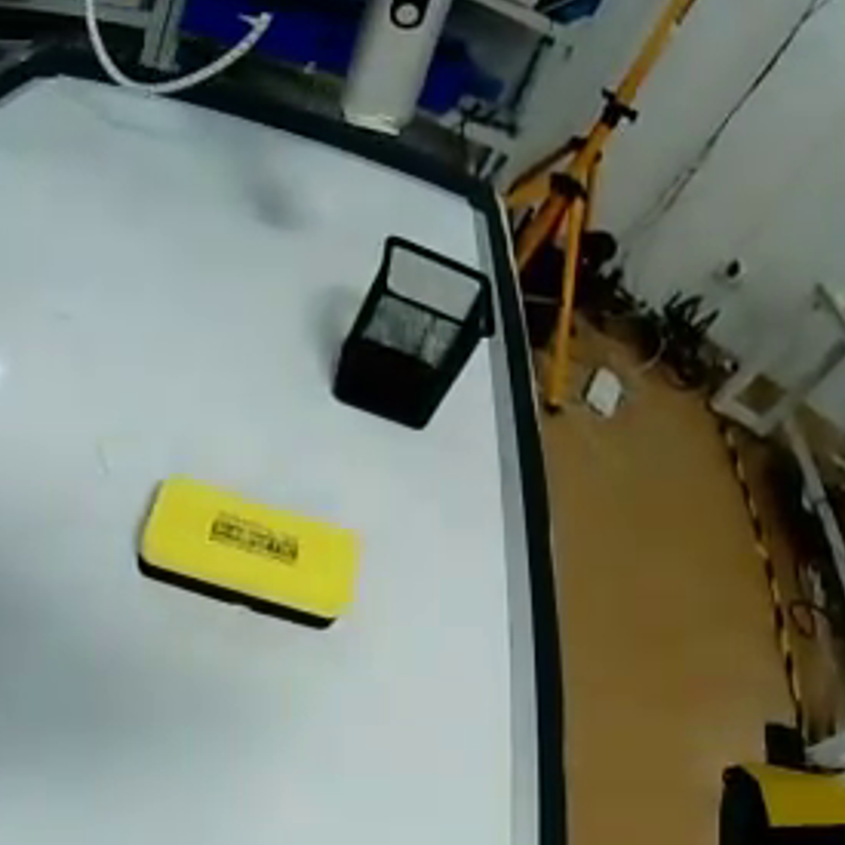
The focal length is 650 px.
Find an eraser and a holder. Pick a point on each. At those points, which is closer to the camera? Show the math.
Eraser: at (247, 548), depth ≈ 33.1 cm
Holder: at (407, 333), depth ≈ 40.0 cm
Compare the depths: 33.1 < 40.0
Answer: eraser
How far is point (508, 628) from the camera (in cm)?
38.4
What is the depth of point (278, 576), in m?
0.33
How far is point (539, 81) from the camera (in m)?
1.76
